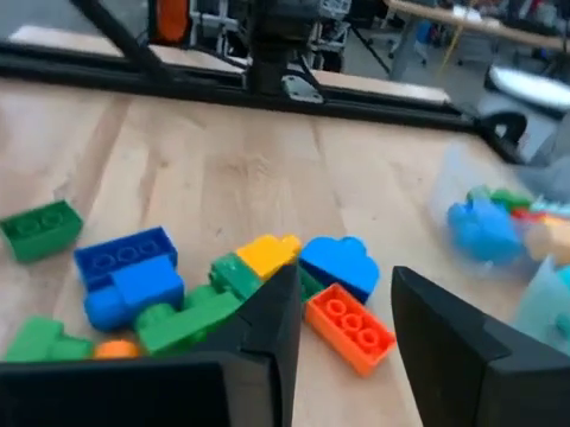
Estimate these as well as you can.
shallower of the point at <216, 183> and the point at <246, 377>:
the point at <246, 377>
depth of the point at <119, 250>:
28.9 centimetres
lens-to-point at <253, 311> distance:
7.6 centimetres
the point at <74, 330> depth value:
25.9 centimetres
